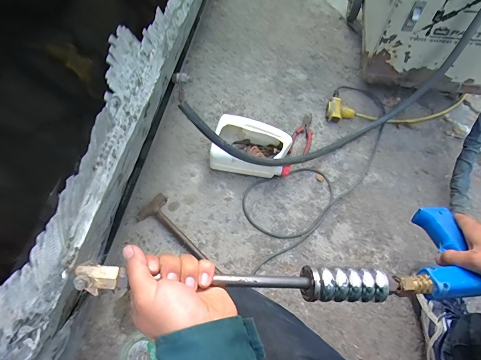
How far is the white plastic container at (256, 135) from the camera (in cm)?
89.3
